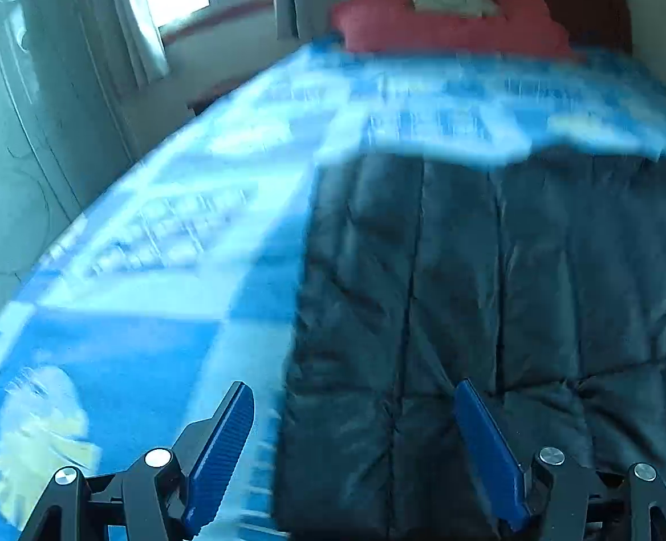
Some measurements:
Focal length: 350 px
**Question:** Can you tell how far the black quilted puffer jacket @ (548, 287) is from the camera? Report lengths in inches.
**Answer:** 6.3 inches

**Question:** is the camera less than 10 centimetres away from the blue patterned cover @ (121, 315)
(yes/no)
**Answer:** no

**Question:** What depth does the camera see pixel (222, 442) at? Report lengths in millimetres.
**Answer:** 84 millimetres

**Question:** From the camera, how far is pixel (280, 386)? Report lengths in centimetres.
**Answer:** 16.5 centimetres

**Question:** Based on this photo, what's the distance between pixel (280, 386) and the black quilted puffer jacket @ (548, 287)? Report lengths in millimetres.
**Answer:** 149 millimetres

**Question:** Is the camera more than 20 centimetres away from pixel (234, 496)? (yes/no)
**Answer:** no

